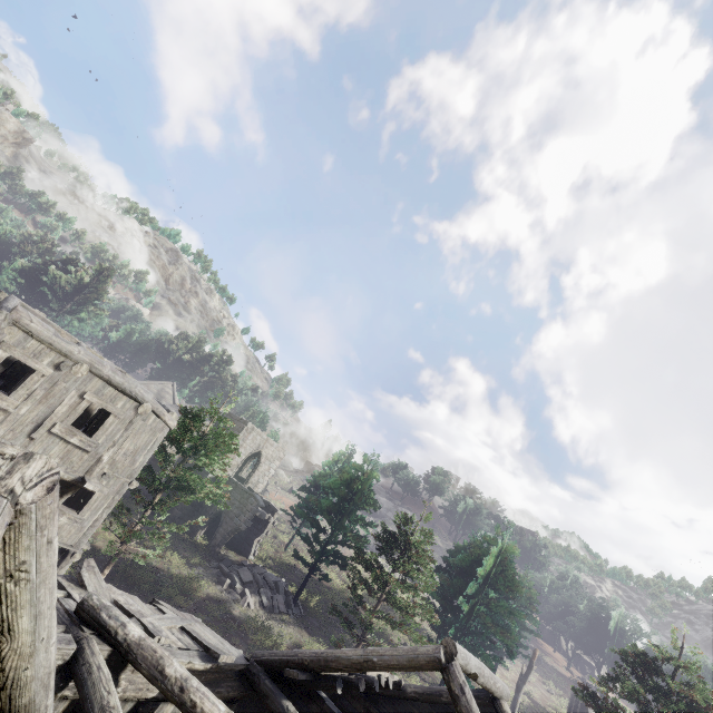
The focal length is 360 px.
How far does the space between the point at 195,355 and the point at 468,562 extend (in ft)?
181

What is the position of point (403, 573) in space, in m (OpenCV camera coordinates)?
(2.47, 11.28, 18.56)

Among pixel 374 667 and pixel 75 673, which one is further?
pixel 374 667

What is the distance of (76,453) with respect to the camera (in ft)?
35.8

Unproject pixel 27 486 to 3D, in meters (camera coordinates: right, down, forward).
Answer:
(-1.93, 0.76, 2.09)

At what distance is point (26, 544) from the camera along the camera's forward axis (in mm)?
2139

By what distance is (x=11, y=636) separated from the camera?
2.49 meters

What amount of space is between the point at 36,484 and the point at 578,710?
45.4m

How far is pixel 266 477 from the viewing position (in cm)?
3419

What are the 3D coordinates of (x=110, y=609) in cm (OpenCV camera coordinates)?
(-472, 487, 685)

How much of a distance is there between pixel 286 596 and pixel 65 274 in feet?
155

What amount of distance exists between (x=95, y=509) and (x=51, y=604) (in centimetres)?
1378

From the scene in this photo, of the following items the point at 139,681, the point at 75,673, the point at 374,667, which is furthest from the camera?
the point at 374,667

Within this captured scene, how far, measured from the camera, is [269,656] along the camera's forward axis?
30.2 ft

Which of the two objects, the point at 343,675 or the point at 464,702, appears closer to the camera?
the point at 464,702

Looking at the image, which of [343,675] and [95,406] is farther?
[95,406]

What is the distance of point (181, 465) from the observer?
17094mm

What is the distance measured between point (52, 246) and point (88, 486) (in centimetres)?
6145

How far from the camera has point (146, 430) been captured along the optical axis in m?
14.5

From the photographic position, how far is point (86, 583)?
859 centimetres

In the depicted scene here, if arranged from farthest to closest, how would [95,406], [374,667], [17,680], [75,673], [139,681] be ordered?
[95,406], [374,667], [139,681], [75,673], [17,680]

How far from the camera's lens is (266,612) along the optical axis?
21.7m

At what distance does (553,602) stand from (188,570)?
74466 mm
